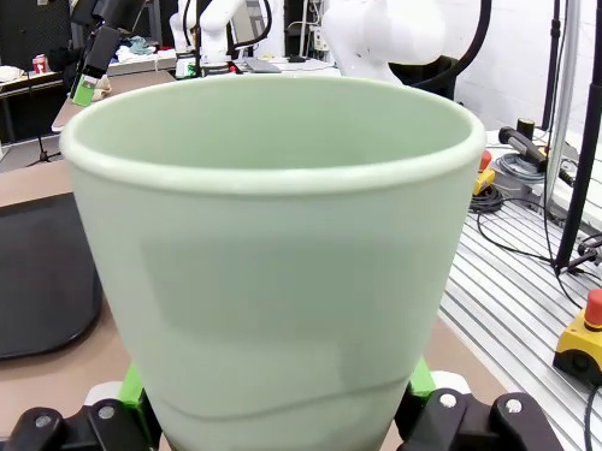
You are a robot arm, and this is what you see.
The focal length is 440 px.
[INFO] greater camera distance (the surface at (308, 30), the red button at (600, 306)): The surface at (308, 30)
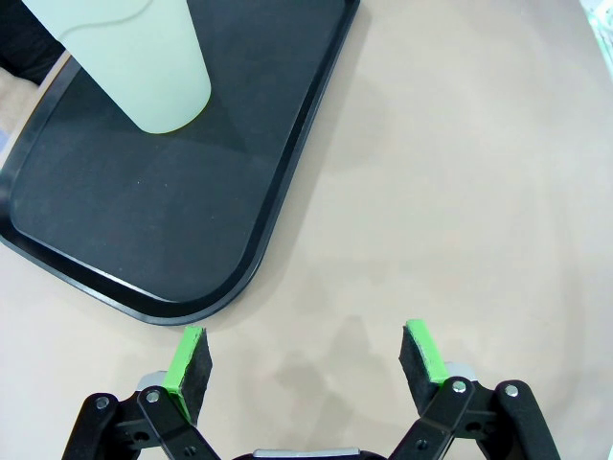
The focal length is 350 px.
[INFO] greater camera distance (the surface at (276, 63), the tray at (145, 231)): The surface at (276, 63)
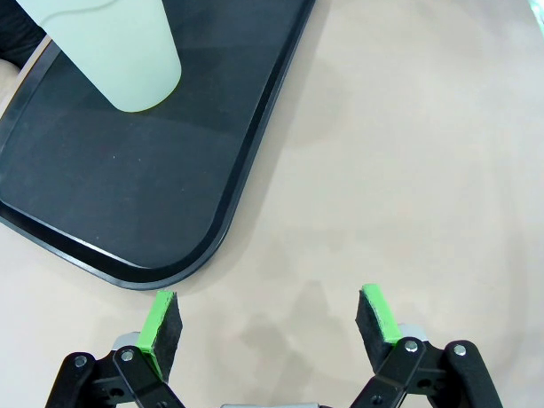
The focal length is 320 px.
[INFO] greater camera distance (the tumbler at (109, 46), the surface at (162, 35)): The surface at (162, 35)
